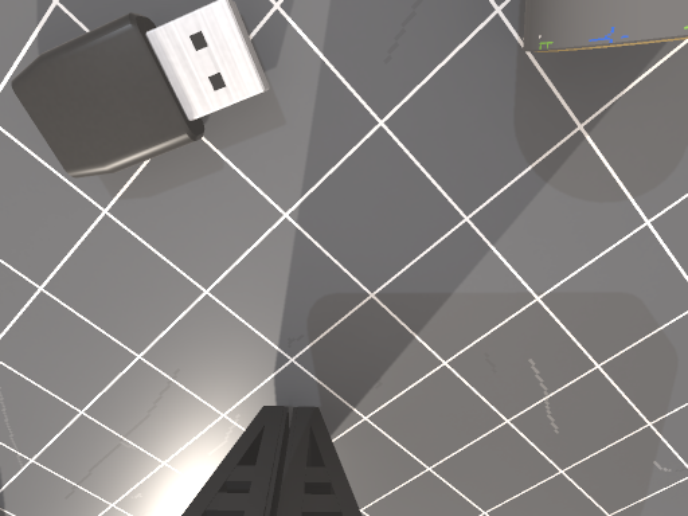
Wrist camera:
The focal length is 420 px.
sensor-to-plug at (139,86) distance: 2.3 in.
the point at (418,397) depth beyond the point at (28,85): 1.3 in.
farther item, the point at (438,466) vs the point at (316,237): The point at (438,466).
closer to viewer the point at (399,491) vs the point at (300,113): The point at (300,113).
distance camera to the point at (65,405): 3.6 in.
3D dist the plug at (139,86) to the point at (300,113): 0.9 in.
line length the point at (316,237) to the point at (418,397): 1.6 in.
